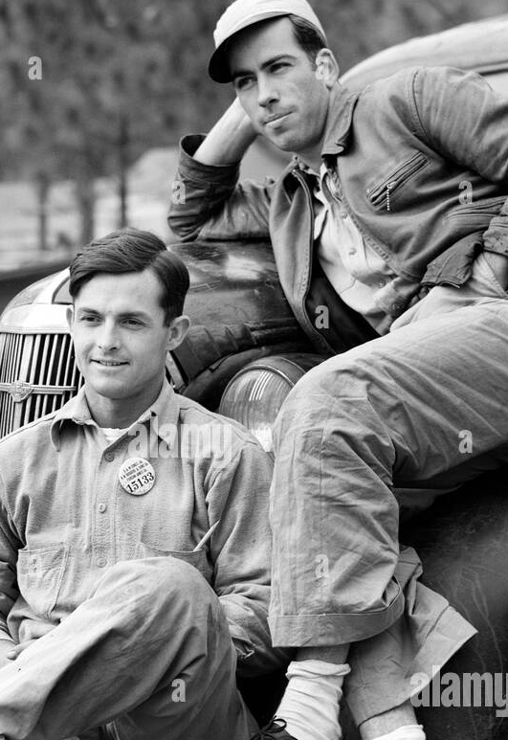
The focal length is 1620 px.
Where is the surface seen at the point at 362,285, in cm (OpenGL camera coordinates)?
(25, 19, -372)

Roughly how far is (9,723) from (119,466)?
2.14ft

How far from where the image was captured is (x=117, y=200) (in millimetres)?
14583

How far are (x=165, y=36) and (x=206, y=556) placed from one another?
9.05 meters

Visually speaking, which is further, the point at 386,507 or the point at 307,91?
the point at 307,91

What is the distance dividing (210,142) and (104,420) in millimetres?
1248

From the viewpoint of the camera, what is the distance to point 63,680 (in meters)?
2.69

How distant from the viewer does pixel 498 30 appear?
510 centimetres

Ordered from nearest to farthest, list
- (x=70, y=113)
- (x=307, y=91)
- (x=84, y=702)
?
(x=84, y=702) < (x=307, y=91) < (x=70, y=113)

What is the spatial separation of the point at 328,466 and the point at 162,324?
1.67 feet

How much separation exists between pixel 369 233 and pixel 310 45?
1.45ft

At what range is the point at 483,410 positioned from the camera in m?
3.15

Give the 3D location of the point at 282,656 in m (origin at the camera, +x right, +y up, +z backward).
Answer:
(0.05, -0.54, -3.01)

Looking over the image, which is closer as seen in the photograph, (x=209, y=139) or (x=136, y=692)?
(x=136, y=692)

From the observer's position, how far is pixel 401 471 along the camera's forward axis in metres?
3.09

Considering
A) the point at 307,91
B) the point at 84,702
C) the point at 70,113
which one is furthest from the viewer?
the point at 70,113

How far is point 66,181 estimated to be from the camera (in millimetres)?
13159

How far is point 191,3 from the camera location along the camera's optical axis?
11.7 metres

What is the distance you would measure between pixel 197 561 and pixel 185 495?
0.44 feet

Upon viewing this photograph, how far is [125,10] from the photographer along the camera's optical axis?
38.8ft

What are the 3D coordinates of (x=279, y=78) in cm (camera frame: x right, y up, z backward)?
(6, 65, -367)

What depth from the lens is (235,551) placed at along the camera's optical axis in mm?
3104

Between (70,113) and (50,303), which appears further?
(70,113)
